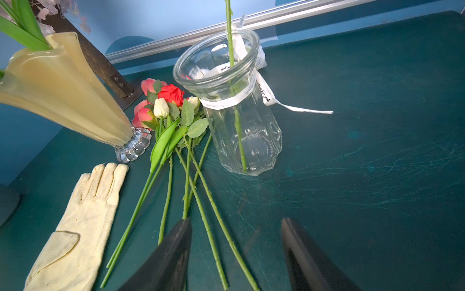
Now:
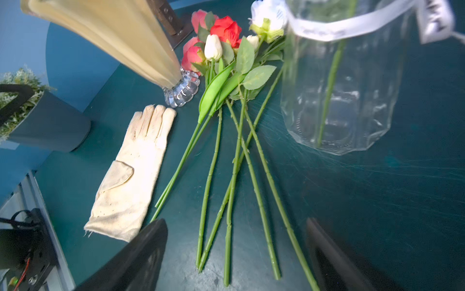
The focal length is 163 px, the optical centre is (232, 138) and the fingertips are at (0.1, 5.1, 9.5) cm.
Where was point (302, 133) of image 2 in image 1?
[232, 164]
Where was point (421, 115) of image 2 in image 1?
[300, 139]
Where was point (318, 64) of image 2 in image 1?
[225, 120]
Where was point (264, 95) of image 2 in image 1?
[206, 140]
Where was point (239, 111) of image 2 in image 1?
[186, 156]
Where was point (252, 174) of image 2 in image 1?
[199, 206]
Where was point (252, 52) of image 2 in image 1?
[192, 109]
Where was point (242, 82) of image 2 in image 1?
[187, 133]
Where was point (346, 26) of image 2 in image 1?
[222, 103]
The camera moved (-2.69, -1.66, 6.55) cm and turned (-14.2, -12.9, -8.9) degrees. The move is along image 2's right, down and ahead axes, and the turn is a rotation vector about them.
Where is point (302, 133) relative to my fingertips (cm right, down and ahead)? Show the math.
Match in image 1: (232, 164)
Lens distortion: small
Without the rotation = (232, 164) rotated by (14.2, 12.9, 8.9) degrees = (268, 126)
Parallax in x = 268 - 302 = -34 px
Pixels from centre = 268 - 232 = 36 px
Depth = (focal length * move right - pixels from centre * move ahead) / parallax = (163 * (-2.69) - 36 * 6.55) / (-34) = (-438.47 - 235.8) / (-34) = -674.27 / (-34) = 19.8 cm
Right of the camera = (x - centre x) * depth / focal length = (302 - 232) * 19.8 / 163 = 8.5 cm
Down from the camera = (y - centre y) * depth / focal length = (133 - 138) * 19.8 / 163 = -0.6 cm
Offset = (right, down, depth) - fingertips = (8.5, -0.6, 19.8) - (0.1, 5.1, 9.5) = (8.4, -5.7, 10.3) cm
Between the fingers? no
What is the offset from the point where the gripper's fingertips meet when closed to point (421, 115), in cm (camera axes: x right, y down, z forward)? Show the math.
Match in image 1: (300, 139)
Lens distortion: small
Without the rotation = (300, 139) rotated by (14.2, 12.9, 8.9) degrees = (353, 111)
Parallax in x = 353 - 421 = -68 px
Pixels from centre = 353 - 232 = 121 px
Depth = (focal length * move right - pixels from centre * move ahead) / parallax = (163 * (-2.69) - 121 * 6.55) / (-68) = (-438.47 - 792.55) / (-68) = -1231.02 / (-68) = 18.1 cm
Right of the camera: about 21.1 cm
Down from the camera: about -2.4 cm
Offset = (right, down, depth) - fingertips = (21.1, -2.4, 18.1) - (0.1, 5.1, 9.5) = (21.0, -7.5, 8.6) cm
Between the fingers? no
